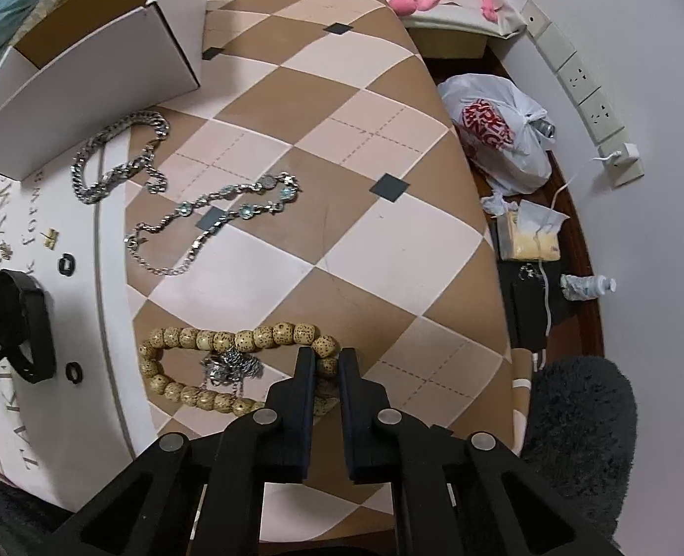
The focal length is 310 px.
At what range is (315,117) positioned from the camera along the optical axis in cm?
13.9

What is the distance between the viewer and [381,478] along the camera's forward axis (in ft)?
0.210

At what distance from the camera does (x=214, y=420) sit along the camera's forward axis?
0.402 feet

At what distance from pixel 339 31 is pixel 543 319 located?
64.6cm

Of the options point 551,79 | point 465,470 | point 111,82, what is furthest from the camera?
point 551,79

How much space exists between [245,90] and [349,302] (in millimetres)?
127

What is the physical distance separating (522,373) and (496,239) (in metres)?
0.433

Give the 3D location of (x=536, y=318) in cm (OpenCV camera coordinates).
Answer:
(41.7, 8.5, 55.2)

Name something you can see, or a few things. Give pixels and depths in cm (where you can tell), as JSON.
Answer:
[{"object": "power strip", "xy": [580, 81]}, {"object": "plastic bag", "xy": [500, 136], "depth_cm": 44.3}, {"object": "table", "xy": [377, 250], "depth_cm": 13.4}, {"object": "wooden bead bracelet", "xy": [229, 338]}]

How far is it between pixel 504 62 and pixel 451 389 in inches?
32.28

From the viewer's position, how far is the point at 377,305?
0.431ft

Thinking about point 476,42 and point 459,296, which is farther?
point 476,42

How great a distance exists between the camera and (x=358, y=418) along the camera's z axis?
0.078 m

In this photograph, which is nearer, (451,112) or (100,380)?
(100,380)

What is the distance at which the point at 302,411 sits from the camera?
0.079m

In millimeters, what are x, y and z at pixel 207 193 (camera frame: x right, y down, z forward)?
(-65, -41, 133)

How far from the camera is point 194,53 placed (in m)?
0.129

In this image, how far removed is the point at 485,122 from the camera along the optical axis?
440mm
